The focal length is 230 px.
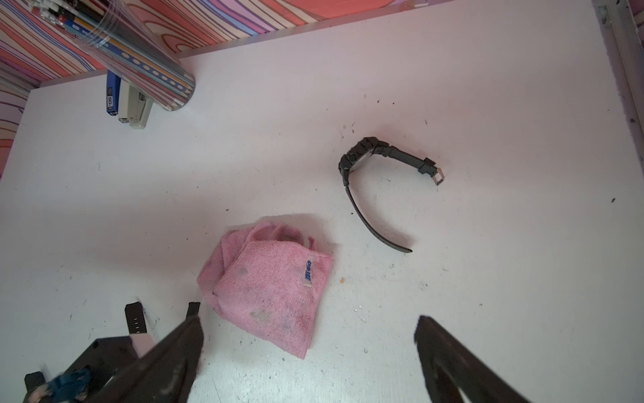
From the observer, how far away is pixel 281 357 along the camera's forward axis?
0.958ft

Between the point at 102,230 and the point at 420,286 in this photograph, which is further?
the point at 102,230

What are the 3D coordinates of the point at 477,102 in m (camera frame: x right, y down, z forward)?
(0.221, -0.122, 0.297)

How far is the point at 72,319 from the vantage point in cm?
38.9

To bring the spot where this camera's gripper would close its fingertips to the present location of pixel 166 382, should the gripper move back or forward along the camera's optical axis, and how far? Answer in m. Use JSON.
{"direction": "back", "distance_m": 0.026}

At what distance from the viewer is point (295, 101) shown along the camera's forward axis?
1.221 ft

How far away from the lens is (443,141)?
0.976 ft

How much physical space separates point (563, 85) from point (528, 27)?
9.1cm

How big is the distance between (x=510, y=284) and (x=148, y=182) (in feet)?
1.816

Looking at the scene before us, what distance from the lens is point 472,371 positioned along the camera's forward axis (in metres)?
0.070

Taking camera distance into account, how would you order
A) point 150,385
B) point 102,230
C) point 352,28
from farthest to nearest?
point 102,230
point 352,28
point 150,385

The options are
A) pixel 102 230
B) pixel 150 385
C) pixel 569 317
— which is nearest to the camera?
pixel 150 385

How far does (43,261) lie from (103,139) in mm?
247

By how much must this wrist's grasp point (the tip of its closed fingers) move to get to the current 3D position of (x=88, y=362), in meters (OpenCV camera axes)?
(-0.168, 0.063, 0.074)

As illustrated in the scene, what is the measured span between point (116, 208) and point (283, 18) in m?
0.451

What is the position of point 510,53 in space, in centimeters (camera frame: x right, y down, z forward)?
(26.7, -18.4, 30.0)

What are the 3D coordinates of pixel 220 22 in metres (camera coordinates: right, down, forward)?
(-0.173, -0.317, 0.429)

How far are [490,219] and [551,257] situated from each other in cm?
6.4

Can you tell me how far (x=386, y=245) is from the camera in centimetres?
28.7

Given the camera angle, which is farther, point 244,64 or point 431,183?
point 244,64

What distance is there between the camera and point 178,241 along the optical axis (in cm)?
36.9

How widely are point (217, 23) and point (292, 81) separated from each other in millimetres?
200

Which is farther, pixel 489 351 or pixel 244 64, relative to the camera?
pixel 244 64

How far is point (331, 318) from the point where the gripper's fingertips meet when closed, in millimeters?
212

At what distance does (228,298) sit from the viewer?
286 millimetres

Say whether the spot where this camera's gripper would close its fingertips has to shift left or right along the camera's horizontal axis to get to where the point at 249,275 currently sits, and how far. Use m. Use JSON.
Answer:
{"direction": "left", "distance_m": 0.077}

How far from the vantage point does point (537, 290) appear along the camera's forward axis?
24.0cm
